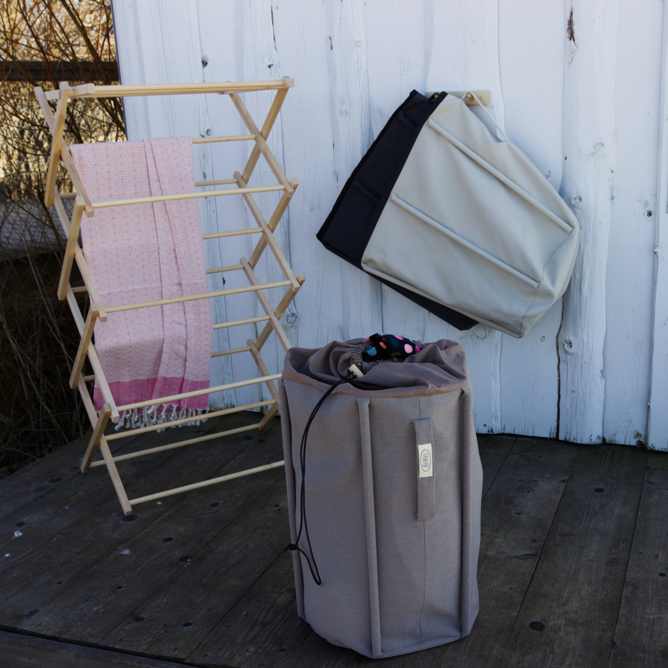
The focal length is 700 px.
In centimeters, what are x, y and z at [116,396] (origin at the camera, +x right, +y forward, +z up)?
(-69, 223, -20)

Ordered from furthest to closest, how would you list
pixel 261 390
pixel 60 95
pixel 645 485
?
pixel 261 390, pixel 645 485, pixel 60 95

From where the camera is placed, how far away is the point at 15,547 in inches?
79.8

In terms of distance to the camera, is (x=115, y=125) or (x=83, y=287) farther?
(x=115, y=125)

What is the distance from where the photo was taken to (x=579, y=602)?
1.64 meters

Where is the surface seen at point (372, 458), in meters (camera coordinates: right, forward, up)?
(0.08, 1.40, -0.25)

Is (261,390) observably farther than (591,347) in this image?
Yes

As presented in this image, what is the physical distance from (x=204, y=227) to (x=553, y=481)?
61.4 inches

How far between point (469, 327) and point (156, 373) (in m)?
1.05

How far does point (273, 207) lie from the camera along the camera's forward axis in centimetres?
261

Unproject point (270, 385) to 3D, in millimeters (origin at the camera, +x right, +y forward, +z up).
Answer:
(-228, 2529, -185)

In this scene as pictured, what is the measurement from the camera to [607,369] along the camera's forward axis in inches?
92.6

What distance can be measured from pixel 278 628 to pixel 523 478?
3.23 feet

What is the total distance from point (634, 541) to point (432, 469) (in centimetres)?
83

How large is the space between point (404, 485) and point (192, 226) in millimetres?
1152

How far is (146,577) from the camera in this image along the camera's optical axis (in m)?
1.84

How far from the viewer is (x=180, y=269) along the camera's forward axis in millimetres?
2168

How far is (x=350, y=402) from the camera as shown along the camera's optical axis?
1366 mm

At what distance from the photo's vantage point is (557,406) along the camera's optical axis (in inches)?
96.1

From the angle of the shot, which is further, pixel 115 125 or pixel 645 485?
pixel 115 125

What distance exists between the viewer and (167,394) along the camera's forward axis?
2.28 meters

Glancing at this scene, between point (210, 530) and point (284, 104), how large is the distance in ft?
4.81

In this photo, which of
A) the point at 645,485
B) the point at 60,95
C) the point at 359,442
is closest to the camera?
the point at 359,442
